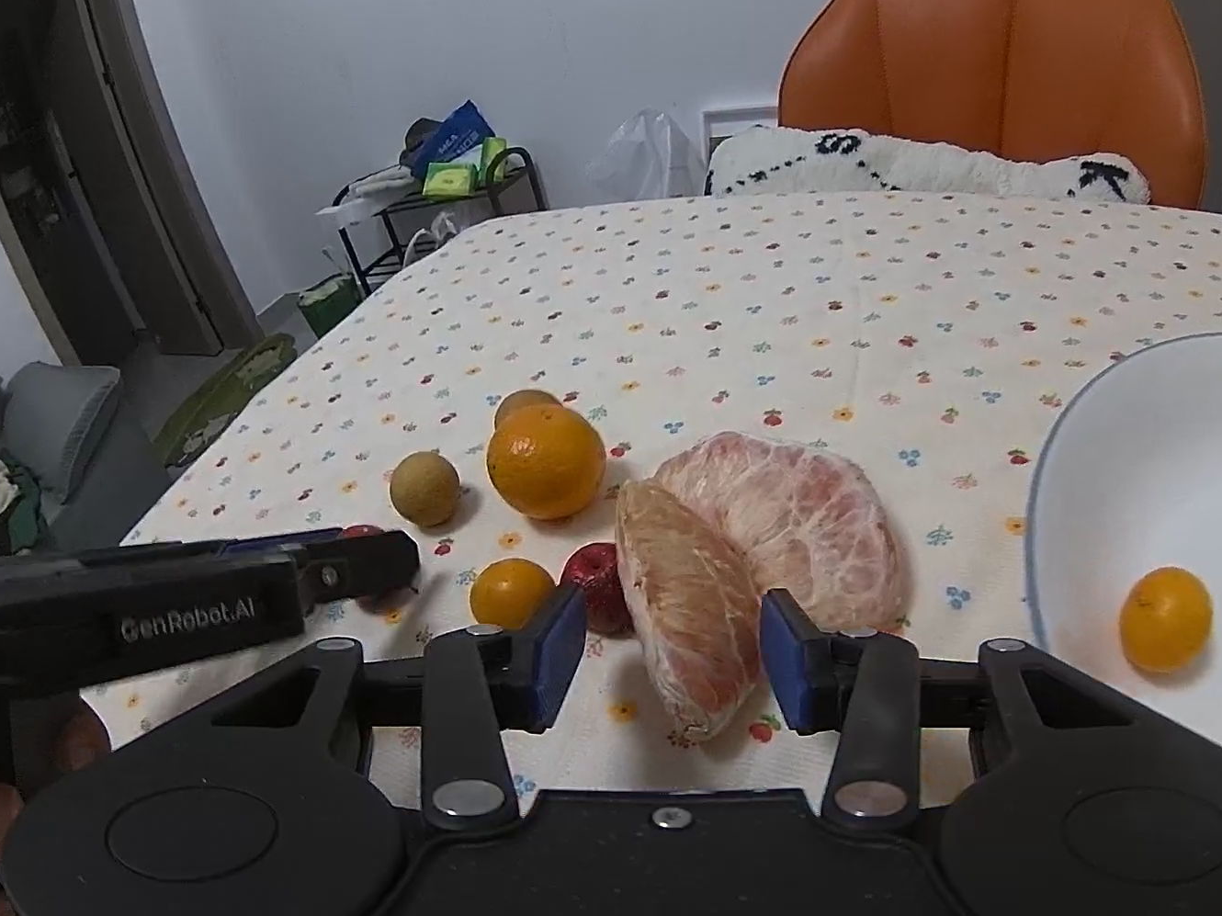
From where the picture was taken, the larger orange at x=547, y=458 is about 8 in away.
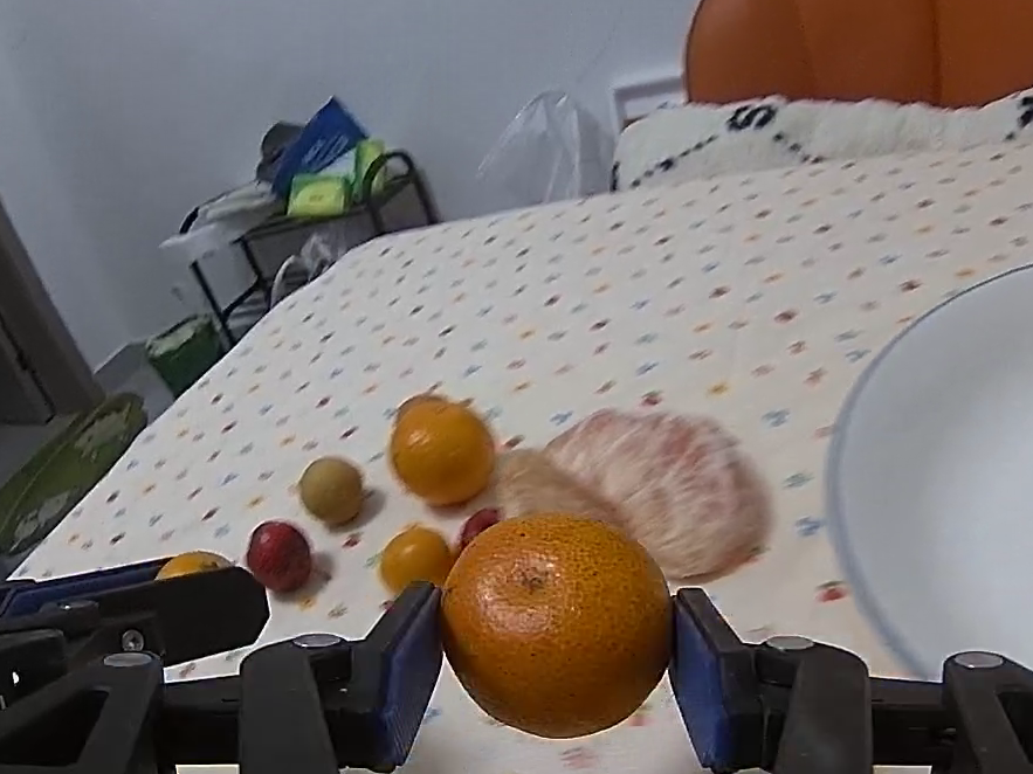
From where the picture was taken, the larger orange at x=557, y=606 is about 5 in away.
